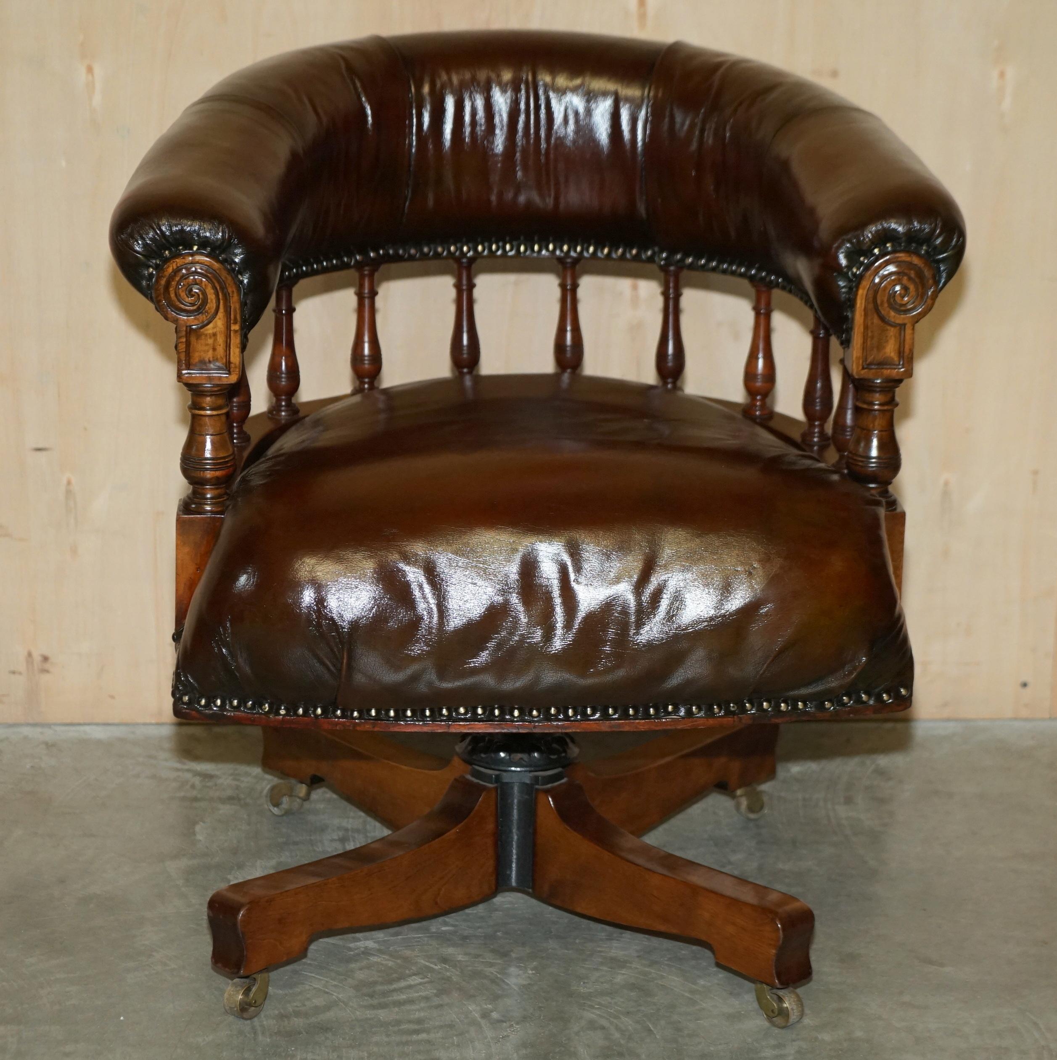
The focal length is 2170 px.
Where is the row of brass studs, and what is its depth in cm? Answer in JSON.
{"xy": [539, 710], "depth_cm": 147.9}
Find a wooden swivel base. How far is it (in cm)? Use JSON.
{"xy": [514, 847], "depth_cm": 171.8}
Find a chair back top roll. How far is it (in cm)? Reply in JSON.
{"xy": [531, 164], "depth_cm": 185.7}
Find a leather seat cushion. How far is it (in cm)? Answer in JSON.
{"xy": [543, 555], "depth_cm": 146.6}
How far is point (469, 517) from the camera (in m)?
1.479
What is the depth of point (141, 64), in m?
1.994
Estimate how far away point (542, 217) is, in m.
1.871
